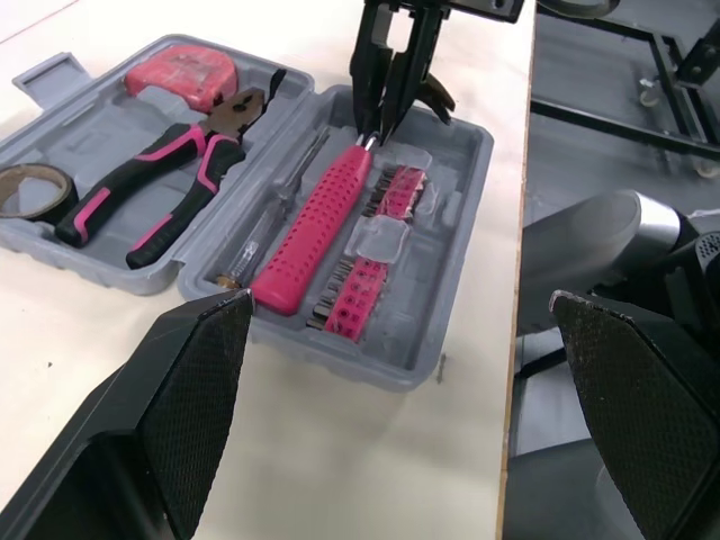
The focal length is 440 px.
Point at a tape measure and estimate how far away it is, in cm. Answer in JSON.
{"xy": [181, 73], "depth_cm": 28.6}
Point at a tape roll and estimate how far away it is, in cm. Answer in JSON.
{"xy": [24, 186], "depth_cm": 22.1}
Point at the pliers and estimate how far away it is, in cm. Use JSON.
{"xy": [125, 185], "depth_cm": 22.5}
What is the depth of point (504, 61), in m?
0.414
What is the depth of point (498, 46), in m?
0.432
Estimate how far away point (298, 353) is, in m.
0.183
